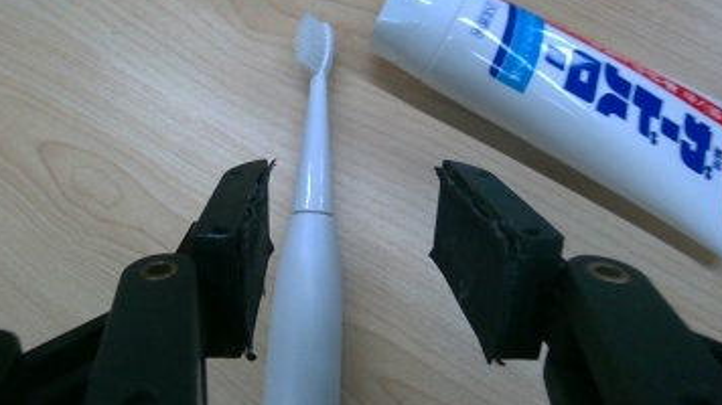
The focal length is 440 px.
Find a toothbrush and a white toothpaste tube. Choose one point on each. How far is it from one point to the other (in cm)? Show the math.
Toothbrush: pixel (305, 335), depth ≈ 13.9 cm
White toothpaste tube: pixel (643, 132), depth ≈ 15.2 cm
Gap in the image plane ≈ 13.4 cm
Depth gap = 15.2 - 13.9 = 1.3 cm
Straight-line distance = sqrt(gap in the image plane^2 + depth gap^2) = sqrt(13.4^2 + 1.3^2) = 13.5 cm
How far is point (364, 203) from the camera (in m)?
0.174
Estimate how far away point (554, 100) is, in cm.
15.2
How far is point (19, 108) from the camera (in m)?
0.192
